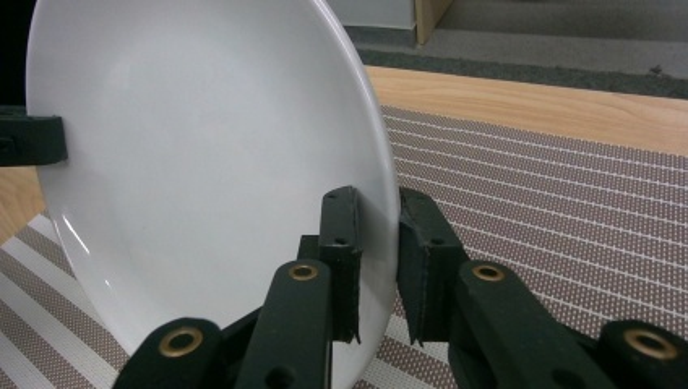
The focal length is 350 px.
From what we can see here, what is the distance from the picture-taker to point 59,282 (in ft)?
0.772

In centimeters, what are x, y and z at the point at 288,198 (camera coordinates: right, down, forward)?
(-2.0, 0.1, 13.2)

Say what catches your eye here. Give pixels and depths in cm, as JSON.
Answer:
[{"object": "plate", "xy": [211, 153], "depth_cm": 15.6}]

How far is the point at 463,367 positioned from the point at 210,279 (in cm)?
13.1

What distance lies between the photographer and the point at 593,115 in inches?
9.18

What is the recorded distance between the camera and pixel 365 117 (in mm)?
89

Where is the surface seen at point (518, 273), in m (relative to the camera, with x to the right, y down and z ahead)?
(0.090, 0.040, 0.178)

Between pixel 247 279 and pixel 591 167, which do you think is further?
pixel 591 167

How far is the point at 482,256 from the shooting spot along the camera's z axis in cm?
18.7

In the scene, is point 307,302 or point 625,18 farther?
point 625,18

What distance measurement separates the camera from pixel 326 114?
10.9cm

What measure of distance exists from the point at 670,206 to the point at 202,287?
244 mm

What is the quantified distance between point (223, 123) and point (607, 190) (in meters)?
0.207

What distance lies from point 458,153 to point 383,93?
93 mm

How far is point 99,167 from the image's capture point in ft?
0.591

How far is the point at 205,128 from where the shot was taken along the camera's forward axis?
0.155 m

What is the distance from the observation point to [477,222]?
20.1 centimetres

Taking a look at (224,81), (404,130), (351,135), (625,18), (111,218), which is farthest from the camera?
(625,18)
